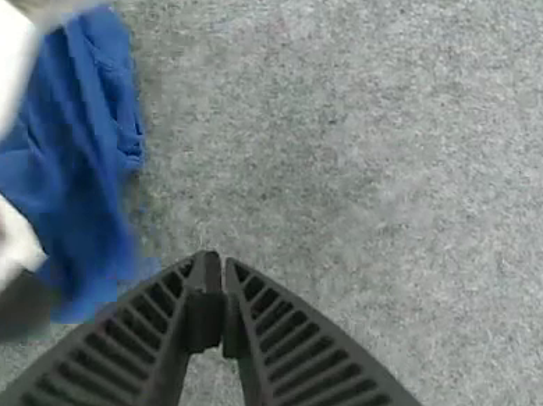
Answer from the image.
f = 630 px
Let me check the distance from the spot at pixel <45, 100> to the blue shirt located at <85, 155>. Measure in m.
0.03 m

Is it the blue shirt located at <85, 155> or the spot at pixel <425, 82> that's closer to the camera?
The blue shirt located at <85, 155>

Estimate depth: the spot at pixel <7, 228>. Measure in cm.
15 cm

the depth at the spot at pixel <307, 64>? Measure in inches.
13 in

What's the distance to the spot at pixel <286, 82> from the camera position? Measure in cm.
32 cm

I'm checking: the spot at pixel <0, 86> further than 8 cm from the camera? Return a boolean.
True

